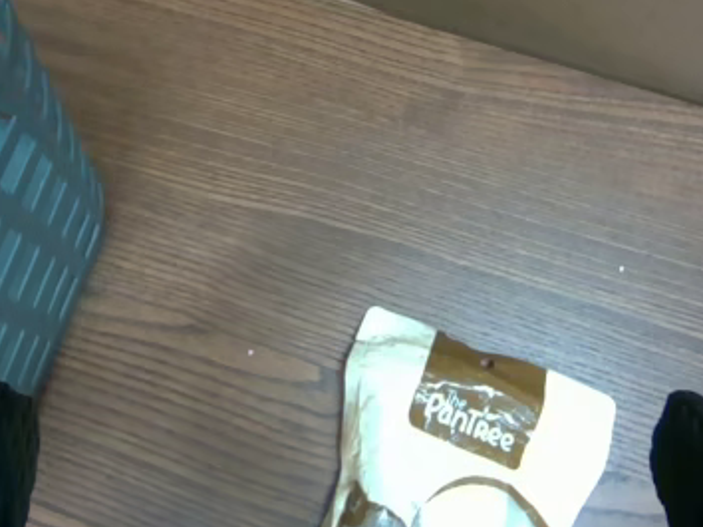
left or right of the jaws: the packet right
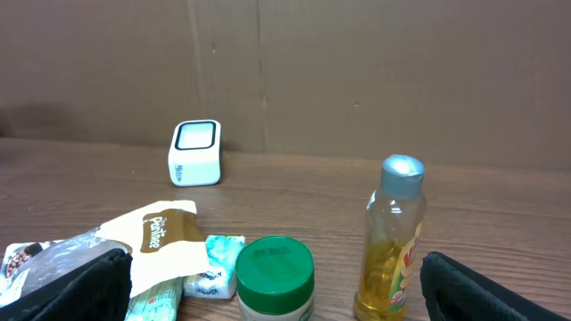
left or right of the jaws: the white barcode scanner left
